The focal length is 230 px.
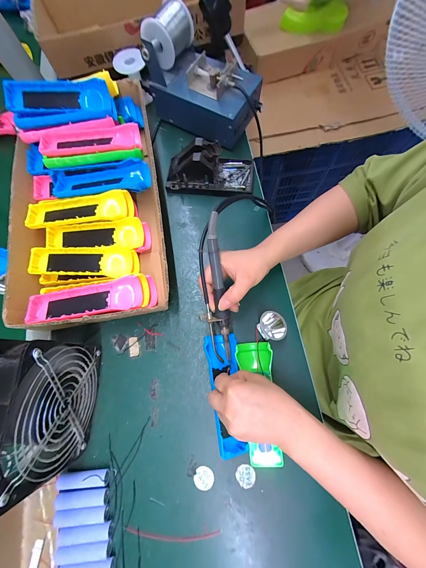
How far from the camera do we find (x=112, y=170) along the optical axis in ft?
1.261

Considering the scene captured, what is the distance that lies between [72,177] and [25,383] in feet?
1.086

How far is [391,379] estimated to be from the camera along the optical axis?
0.650 feet

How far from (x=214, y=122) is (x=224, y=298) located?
0.337 metres

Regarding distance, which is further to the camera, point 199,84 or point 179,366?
point 199,84

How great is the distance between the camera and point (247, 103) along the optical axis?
0.403 metres

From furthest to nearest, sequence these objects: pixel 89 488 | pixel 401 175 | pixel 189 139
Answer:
pixel 189 139
pixel 89 488
pixel 401 175

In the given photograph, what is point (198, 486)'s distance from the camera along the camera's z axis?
1.022ft

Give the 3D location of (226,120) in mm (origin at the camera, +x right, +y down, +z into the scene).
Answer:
(23, -285, 403)

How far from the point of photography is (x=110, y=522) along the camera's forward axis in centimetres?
29.6

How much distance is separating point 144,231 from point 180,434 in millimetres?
316

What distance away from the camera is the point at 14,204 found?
0.357m

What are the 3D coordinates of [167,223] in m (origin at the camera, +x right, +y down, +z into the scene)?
(-0.085, -0.112, 0.424)

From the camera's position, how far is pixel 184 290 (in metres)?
0.387

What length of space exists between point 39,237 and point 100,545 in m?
0.438

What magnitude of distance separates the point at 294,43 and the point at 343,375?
34.88 inches

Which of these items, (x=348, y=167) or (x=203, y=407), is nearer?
(x=203, y=407)

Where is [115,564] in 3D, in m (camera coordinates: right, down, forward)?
(-0.125, 0.360, 0.292)

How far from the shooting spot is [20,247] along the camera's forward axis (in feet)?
1.139

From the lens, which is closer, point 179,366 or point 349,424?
point 349,424

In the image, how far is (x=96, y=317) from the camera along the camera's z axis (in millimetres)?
303

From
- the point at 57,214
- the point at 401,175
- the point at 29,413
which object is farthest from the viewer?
the point at 57,214

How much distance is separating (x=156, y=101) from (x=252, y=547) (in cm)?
72.0
